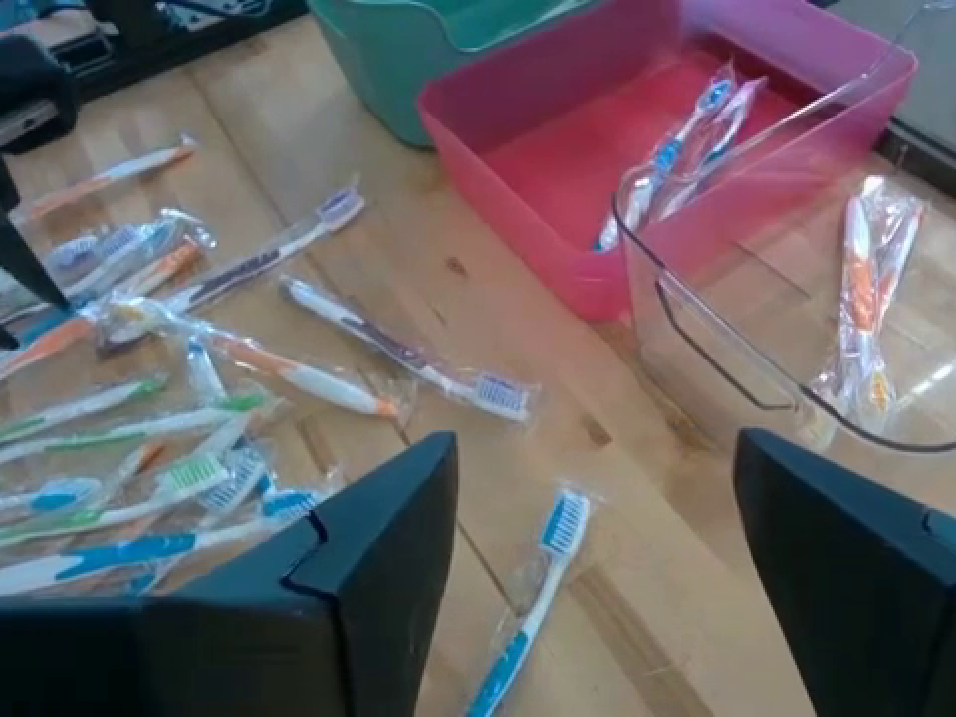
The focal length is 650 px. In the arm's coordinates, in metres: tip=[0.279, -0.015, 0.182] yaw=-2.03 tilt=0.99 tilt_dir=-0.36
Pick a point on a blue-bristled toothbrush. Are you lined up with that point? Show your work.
Blue-bristled toothbrush: pixel (568, 518)
Going straight down, the gripper lands at: (641, 672)
Error right in the image ≈ -0.028 m
Error up in the image ≈ 0.061 m
Image right, in the arm's axes = (cos(yaw), sin(yaw)) = (cos(-2.03), sin(-2.03)) = (-0.443, -0.896)
Image up, in the arm's axes = (-sin(yaw), cos(yaw)) = (0.896, -0.443)
Move = error right * image right + error up * image up = -0.028 * (-0.443, -0.896) + 0.061 * (0.896, -0.443) = (0.067, -0.002) m
Goal = tip + move = (0.279, -0.015) + (0.067, -0.002) = (0.346, -0.017) m
Length of the move = sqrt(0.067^2 + (-0.002)^2) = 0.067 m
Lined up (within 0.02 m)? 0.067 >= 0.02, so no
